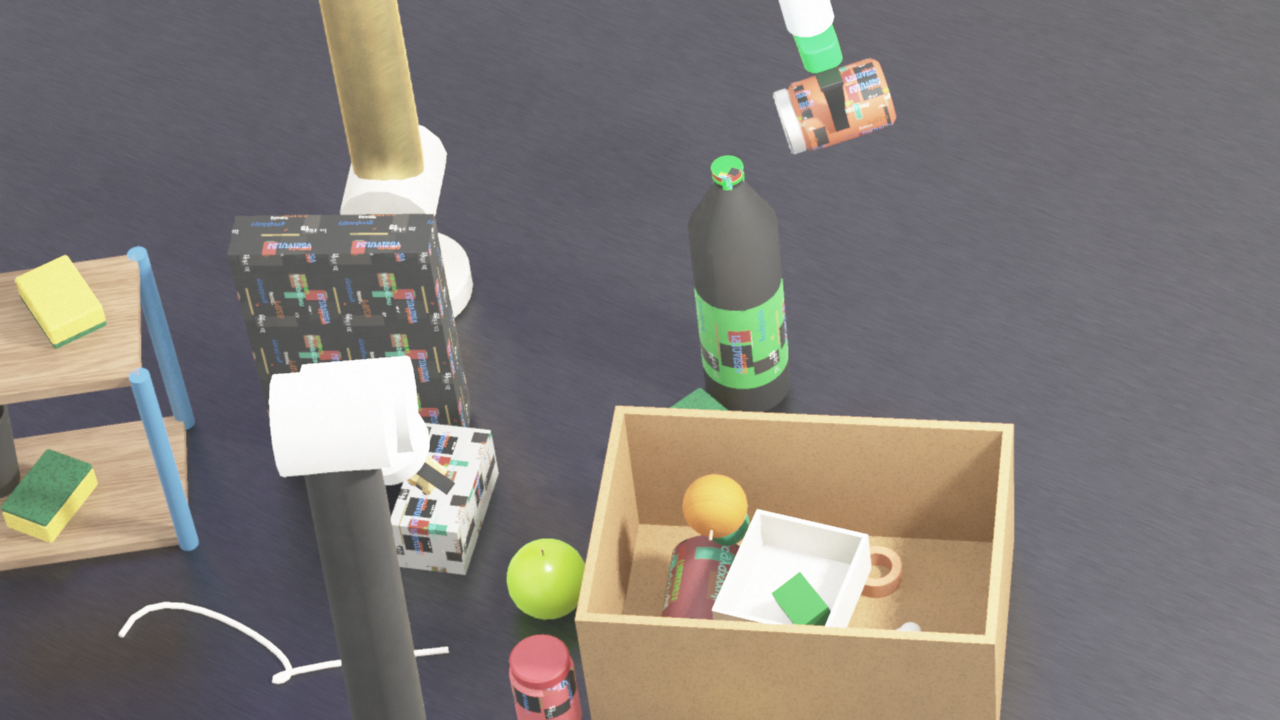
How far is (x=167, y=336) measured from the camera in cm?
332.5

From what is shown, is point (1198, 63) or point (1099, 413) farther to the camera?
point (1198, 63)

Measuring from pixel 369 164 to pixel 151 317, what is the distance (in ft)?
0.880

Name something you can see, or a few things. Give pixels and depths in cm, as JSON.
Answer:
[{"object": "block", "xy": [801, 602], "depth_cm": 304.0}]

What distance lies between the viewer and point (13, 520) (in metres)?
3.320

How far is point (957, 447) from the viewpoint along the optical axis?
3.127 m

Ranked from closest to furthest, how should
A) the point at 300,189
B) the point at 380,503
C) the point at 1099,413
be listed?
the point at 380,503 < the point at 1099,413 < the point at 300,189

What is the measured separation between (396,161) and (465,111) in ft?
1.272

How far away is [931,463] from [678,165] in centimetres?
61.5

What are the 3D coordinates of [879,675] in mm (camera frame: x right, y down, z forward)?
(217, 286, 2992)

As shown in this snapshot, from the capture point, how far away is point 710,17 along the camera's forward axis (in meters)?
3.782

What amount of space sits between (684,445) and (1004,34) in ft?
2.602

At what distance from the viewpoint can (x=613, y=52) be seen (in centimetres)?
375.7

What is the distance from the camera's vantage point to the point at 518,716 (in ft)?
10.184

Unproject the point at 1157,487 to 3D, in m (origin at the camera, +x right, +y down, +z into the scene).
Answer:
(0.511, 0.126, 3.257)

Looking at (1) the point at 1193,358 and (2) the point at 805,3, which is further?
(1) the point at 1193,358

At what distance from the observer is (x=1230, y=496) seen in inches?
127.61

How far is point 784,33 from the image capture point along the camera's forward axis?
147.75 inches
